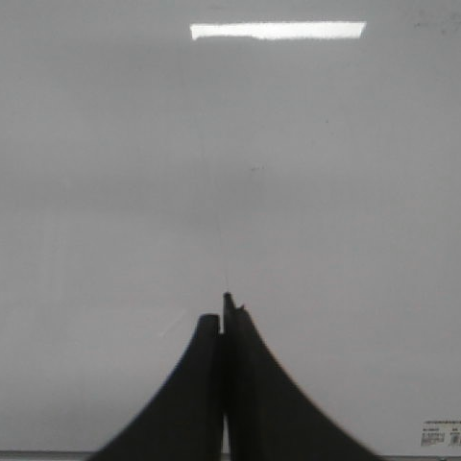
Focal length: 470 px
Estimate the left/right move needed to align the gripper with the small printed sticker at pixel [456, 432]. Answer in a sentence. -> The off-center distance of the small printed sticker at pixel [456, 432] from the gripper centerline is 18.6cm right.
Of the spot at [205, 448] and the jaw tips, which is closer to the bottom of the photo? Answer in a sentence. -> The spot at [205, 448] is nearer the bottom of the photo than the jaw tips.
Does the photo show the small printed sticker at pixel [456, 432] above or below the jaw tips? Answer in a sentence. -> In the photo, the small printed sticker at pixel [456, 432] is below the jaw tips.
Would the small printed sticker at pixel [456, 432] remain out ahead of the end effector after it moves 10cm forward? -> yep
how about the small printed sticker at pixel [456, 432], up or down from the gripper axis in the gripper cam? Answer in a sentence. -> To be aimed dead at the small printed sticker at pixel [456, 432], I should move in my camera view down.
